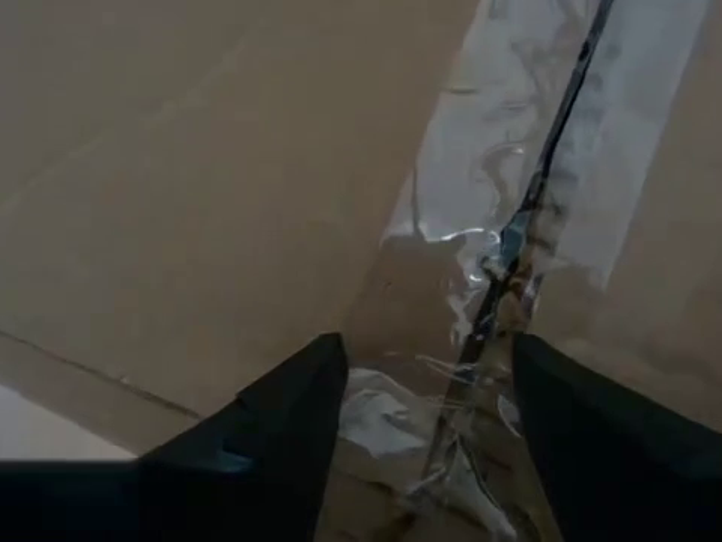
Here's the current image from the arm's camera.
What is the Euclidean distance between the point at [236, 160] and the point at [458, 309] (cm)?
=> 8.4
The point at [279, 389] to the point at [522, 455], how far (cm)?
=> 6.2
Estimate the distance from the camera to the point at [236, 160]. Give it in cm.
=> 15.3
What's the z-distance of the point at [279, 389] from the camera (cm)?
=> 7.9
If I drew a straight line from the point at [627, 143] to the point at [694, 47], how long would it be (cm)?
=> 3.0
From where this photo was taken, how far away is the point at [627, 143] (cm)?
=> 12.2
